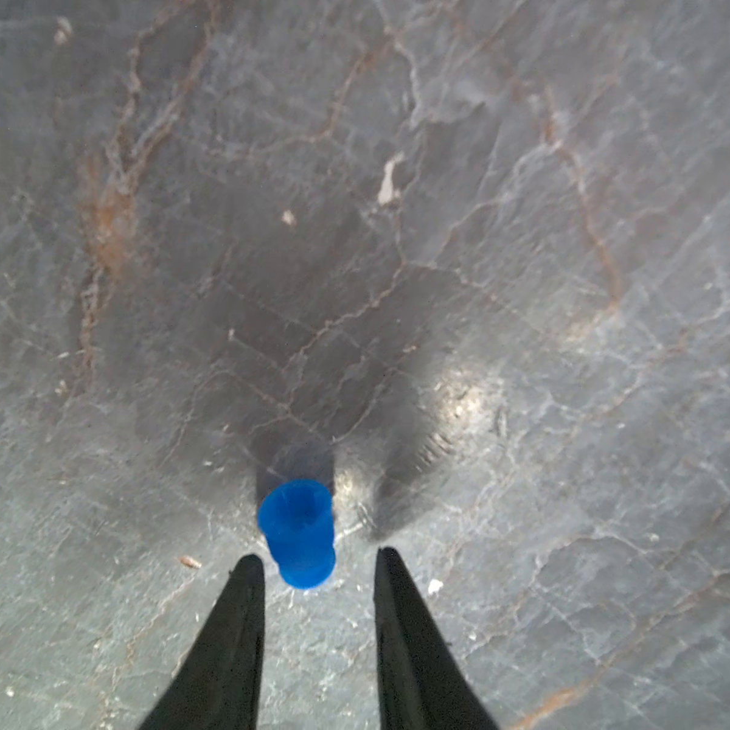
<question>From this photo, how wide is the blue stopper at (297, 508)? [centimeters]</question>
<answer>1.6</answer>
